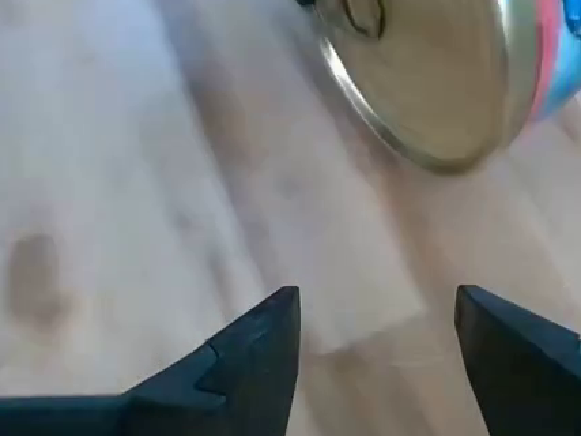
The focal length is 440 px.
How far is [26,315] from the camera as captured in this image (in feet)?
0.469

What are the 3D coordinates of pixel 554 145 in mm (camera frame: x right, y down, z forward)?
(94, -26, 147)

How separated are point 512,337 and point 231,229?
95 millimetres

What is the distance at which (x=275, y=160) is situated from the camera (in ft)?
0.510

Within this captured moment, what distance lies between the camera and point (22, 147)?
0.167m

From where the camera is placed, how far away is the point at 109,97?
0.172m

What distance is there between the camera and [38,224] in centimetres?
15.5

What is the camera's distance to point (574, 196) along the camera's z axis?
13.9 cm

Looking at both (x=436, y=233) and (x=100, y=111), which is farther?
(x=100, y=111)

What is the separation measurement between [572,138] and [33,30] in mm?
211

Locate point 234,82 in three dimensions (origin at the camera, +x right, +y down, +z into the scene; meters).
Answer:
(-0.020, -0.050, 0.170)

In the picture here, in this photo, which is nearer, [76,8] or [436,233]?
[436,233]

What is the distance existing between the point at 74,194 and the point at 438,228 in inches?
4.82

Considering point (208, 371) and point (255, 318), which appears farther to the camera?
point (255, 318)

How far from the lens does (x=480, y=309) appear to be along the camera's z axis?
0.086m

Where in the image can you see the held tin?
(445, 64)

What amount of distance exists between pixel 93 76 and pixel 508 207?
159 millimetres

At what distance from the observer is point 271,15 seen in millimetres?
181
